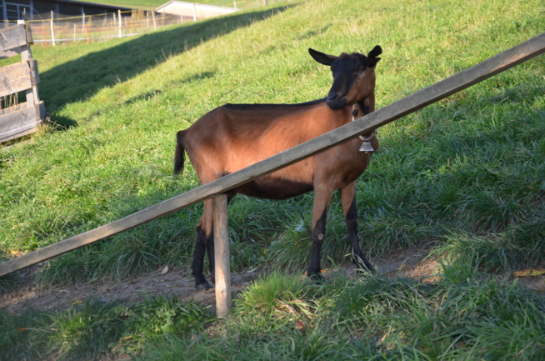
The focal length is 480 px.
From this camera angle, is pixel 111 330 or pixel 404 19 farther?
pixel 404 19

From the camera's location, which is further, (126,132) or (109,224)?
(126,132)

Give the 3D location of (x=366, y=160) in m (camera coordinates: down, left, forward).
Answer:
(-0.16, -0.76, 3.94)

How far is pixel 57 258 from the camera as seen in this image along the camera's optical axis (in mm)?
5258

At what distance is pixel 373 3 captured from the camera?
13.9 m

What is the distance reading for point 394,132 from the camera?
6129 mm

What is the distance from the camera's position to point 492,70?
8.42ft

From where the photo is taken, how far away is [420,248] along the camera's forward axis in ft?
14.0

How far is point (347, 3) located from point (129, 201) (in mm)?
11416

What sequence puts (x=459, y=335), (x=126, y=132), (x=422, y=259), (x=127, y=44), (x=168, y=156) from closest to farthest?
(x=459, y=335) < (x=422, y=259) < (x=168, y=156) < (x=126, y=132) < (x=127, y=44)

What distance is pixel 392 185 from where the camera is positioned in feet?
17.2

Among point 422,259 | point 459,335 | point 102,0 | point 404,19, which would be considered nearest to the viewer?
point 459,335

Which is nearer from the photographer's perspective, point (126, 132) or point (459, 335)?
point (459, 335)

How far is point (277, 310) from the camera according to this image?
3289 mm

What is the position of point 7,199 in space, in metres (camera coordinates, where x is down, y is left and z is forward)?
(0.27, 3.79, 6.92)

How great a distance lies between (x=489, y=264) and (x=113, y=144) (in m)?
6.47

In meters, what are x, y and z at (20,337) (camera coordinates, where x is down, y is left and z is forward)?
(1.20, 1.93, 3.70)

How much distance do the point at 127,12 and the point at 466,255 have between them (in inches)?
1485

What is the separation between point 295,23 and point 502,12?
6.25 metres

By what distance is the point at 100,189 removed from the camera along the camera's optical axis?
22.0ft

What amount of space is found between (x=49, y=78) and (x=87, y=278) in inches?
554

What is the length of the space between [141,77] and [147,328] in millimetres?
10955

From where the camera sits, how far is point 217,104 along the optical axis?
9.00 metres
